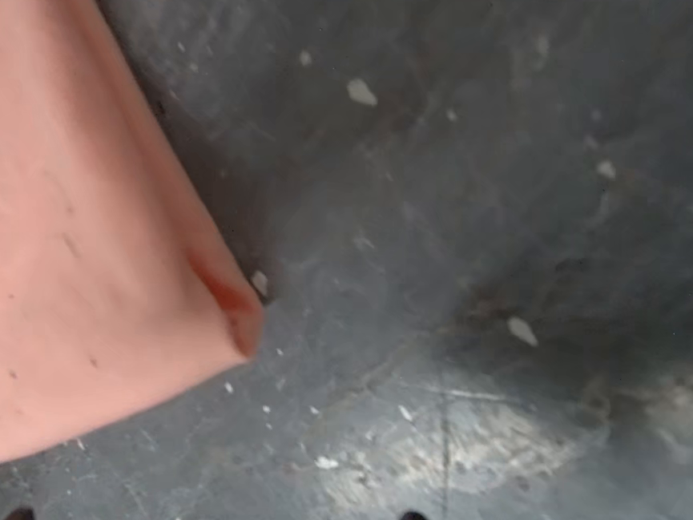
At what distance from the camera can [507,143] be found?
11.3 cm

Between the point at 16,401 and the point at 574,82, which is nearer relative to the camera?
the point at 574,82

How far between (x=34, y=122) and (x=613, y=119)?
128 millimetres

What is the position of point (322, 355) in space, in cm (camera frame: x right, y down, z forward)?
(-0.8, 2.2, 13.8)

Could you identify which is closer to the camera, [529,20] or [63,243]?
[529,20]

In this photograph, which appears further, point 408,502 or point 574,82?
point 408,502

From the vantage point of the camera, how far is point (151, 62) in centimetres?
13.1

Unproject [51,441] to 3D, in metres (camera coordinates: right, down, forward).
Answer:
(-0.090, 0.053, 0.151)

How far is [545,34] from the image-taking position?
106mm

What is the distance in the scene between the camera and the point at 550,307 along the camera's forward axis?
0.119 meters

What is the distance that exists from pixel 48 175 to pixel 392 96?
88 mm

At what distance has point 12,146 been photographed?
13.1 centimetres

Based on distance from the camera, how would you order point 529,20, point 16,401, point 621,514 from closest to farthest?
point 529,20, point 621,514, point 16,401

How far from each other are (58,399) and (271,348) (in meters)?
0.064

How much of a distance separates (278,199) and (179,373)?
47 millimetres

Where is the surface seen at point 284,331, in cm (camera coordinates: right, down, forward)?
(-1.7, 1.7, 13.9)

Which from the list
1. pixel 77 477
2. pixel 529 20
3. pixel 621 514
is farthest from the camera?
pixel 77 477

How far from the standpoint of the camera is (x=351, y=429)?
141 mm

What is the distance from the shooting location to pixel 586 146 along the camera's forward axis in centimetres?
10.9

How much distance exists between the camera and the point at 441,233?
0.121 metres

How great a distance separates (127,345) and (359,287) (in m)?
0.059

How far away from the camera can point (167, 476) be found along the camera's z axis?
16.7 centimetres

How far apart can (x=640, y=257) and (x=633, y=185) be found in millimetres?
12
